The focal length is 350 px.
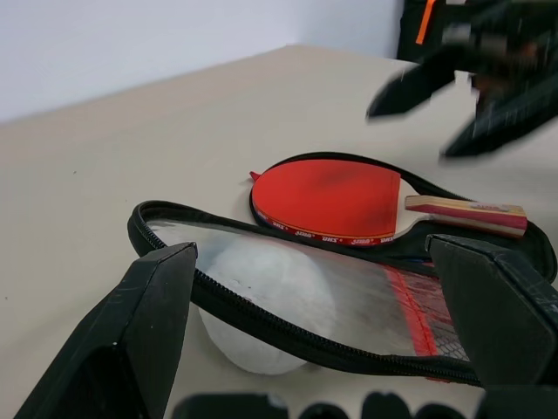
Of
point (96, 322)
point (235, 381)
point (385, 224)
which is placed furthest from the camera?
point (385, 224)

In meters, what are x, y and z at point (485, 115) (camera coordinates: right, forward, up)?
(0.099, 0.164, 0.048)

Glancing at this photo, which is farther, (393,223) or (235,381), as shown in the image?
(393,223)

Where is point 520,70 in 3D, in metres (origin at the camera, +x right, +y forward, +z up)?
(0.134, 0.187, 0.081)

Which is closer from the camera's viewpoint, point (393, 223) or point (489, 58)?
point (489, 58)

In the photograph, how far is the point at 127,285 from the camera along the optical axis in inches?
2.77

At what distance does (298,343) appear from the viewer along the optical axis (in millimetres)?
110

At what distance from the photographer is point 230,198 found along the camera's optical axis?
0.35 meters

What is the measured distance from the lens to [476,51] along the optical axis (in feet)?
0.67

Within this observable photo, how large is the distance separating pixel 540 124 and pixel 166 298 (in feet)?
0.59

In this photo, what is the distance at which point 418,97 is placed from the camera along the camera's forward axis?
244 millimetres

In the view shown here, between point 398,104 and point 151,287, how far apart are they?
0.23 m

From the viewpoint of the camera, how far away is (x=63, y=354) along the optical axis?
0.06m

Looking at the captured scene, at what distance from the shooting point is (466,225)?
0.960 ft

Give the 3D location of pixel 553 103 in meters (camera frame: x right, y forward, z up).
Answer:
(0.124, 0.153, 0.051)

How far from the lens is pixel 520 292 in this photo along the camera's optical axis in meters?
0.07

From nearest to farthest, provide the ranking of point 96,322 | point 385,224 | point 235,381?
1. point 96,322
2. point 235,381
3. point 385,224

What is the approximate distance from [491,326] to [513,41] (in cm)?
18.2

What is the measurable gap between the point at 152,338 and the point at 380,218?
0.26 m

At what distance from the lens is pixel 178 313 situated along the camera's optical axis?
8.6 centimetres

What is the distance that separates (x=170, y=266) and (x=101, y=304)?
0.02 m

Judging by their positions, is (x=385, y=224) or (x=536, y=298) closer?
(x=536, y=298)
